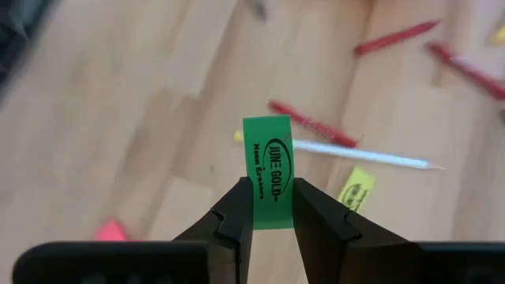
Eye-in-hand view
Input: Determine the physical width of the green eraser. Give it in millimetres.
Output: 19 mm
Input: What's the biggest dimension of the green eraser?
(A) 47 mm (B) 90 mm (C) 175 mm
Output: (A)
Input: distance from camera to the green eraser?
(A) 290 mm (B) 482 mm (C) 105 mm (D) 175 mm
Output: (C)
